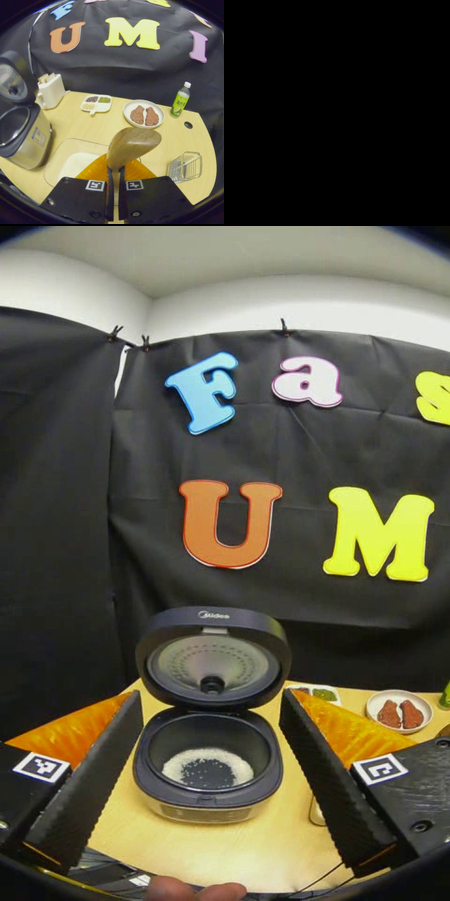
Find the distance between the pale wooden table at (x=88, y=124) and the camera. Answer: 43.6 centimeters
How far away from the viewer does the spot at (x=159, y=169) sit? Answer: 25.1 centimeters
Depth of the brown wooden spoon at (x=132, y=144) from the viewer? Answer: 7.2 centimeters
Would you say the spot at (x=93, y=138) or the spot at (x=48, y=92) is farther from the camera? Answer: The spot at (x=48, y=92)
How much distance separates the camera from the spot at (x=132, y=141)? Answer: 7.3 centimeters
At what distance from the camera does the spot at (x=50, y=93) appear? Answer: 45.1 centimeters
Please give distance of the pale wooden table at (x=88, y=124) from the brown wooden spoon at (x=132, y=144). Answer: 38.4 centimeters
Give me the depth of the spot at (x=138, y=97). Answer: 72.5 centimeters
